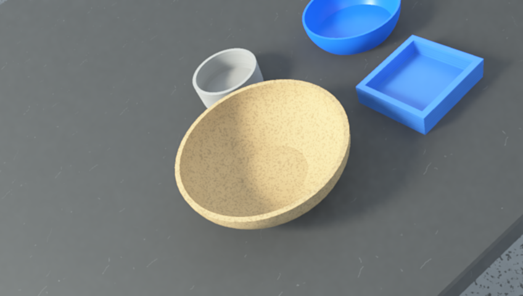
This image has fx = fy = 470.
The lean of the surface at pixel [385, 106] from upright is 0°.
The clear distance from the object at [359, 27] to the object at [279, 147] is 3 inches.
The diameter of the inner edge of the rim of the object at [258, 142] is 6 inches.
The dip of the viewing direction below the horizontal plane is 46°.
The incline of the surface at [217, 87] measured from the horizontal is 0°.
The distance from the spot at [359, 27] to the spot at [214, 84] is 7 inches.
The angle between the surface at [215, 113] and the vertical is 7°.
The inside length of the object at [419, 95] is 3 inches.
